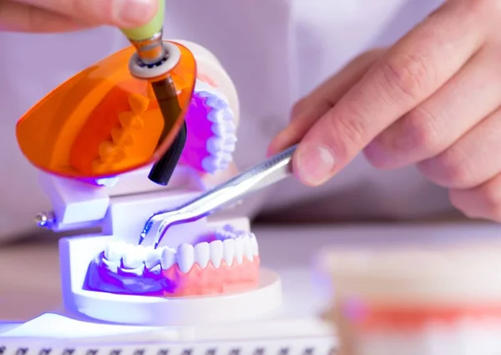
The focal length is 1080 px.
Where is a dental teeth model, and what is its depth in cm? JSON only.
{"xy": [123, 196], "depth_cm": 41.3}
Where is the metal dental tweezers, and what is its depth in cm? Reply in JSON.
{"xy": [224, 194], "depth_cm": 41.0}
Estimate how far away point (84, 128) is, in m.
0.382
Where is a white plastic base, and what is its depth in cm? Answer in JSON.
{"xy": [181, 306], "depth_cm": 37.4}
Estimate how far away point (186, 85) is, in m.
0.364
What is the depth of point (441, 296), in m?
0.244
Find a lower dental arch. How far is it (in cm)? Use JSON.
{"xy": [179, 267], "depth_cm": 38.3}
